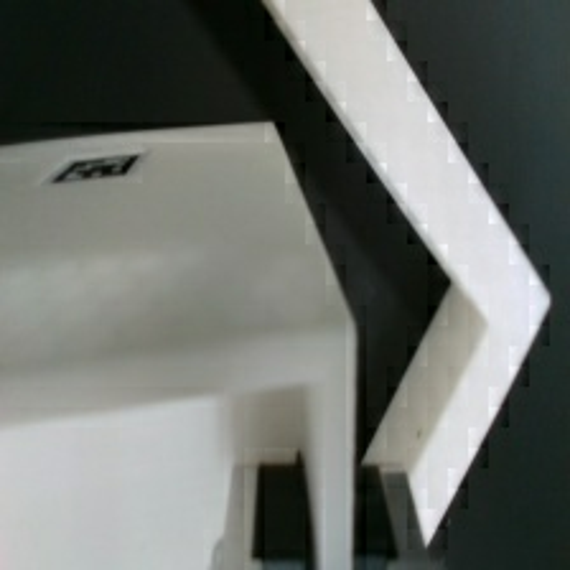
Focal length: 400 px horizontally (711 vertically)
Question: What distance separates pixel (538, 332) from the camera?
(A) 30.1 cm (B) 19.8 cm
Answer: (B) 19.8 cm

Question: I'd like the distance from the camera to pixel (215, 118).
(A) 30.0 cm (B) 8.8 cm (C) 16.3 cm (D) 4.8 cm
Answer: (C) 16.3 cm

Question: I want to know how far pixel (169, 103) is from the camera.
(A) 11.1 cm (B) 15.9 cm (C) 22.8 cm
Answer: (B) 15.9 cm

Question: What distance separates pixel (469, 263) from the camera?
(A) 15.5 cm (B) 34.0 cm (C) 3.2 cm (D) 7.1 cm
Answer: (A) 15.5 cm

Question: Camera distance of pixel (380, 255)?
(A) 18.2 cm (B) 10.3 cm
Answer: (A) 18.2 cm

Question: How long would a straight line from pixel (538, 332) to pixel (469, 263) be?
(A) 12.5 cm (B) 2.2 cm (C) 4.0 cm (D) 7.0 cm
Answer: (D) 7.0 cm

